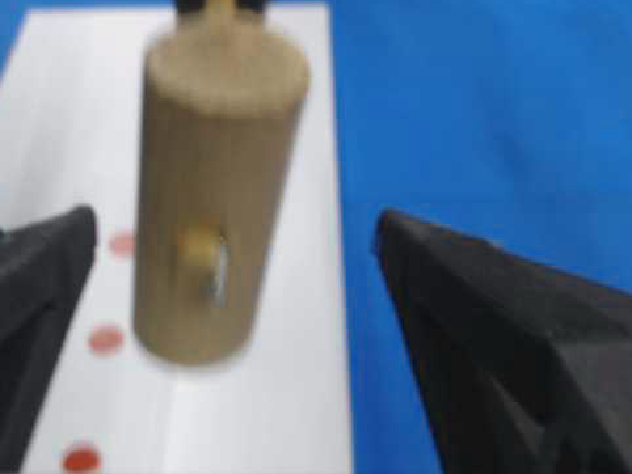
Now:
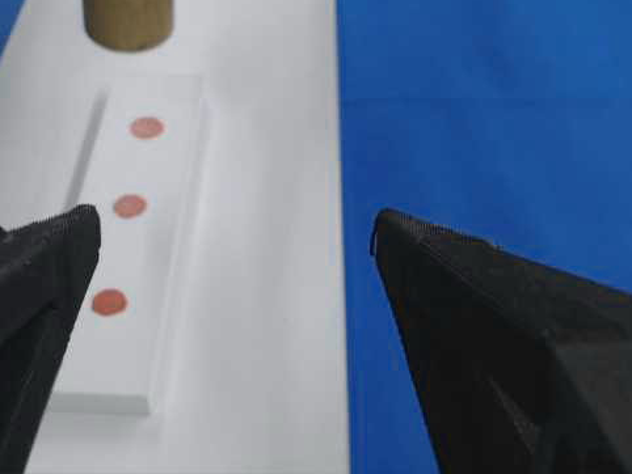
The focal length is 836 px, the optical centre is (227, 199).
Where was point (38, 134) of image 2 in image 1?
hidden
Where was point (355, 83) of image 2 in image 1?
[357, 183]
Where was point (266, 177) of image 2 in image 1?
[261, 300]
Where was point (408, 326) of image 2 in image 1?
on the gripper
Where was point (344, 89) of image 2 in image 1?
[344, 191]
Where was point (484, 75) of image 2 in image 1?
[497, 170]
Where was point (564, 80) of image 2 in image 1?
[585, 174]
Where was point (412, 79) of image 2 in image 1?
[418, 176]
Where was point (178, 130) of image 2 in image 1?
hidden
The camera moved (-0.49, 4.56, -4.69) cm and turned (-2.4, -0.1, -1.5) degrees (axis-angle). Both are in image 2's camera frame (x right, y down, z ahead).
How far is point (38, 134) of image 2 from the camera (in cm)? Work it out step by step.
Same point in image 1: hidden, so can't triangulate
Depth: about 50.0 cm
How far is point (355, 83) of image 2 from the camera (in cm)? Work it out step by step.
Same point in image 1: (357, 183)
Lens distortion: small
With the camera's turn undone = (357, 183) rotated by (2.4, 0.1, 1.5) degrees = (360, 151)
Parallax in y = 151 - 83 = 68 px
Pixels from centre = 151 - 199 = -48 px
Depth = (focal length * move down - pixels from centre * move ahead) / parallax = (836 * 4.56 - (-48) * (-4.69)) / 68 = (3812.16 - 225.12) / 68 = 3587.04 / 68 = 52.8 cm
